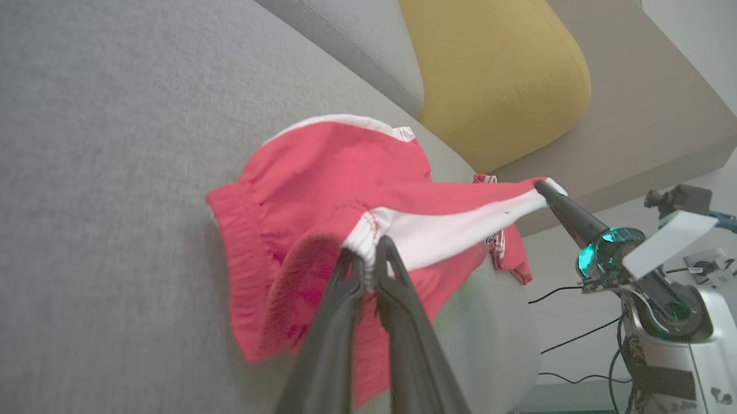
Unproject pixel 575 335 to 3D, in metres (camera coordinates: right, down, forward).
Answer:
(0.681, 0.383, 0.900)

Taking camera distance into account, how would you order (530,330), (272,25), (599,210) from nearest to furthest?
(272,25), (530,330), (599,210)

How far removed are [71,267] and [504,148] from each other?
0.897 meters

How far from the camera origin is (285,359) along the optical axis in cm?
16.6

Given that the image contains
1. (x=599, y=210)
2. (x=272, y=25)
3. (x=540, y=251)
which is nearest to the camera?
(x=272, y=25)

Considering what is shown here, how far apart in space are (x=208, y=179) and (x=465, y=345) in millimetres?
316

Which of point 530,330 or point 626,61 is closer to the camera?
point 530,330

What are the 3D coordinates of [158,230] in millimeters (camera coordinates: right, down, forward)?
(-106, 6, 139)

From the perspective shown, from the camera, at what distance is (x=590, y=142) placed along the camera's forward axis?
770 millimetres

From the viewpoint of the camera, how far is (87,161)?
0.416 feet

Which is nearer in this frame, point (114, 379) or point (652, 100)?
point (114, 379)

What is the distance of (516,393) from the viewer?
41.9 cm

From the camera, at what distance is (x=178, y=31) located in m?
0.191

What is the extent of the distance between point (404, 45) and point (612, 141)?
0.617 meters

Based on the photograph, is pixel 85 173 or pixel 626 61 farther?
pixel 626 61

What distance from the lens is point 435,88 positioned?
796 mm

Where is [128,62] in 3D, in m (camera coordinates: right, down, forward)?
(-0.140, -0.092, 0.156)

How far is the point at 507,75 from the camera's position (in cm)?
66.6

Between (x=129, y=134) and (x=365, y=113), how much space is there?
0.247 meters

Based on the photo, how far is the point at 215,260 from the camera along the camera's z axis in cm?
15.4

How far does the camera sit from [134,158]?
0.142 m

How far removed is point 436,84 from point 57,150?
831mm

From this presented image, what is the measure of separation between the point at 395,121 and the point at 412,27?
2.352ft
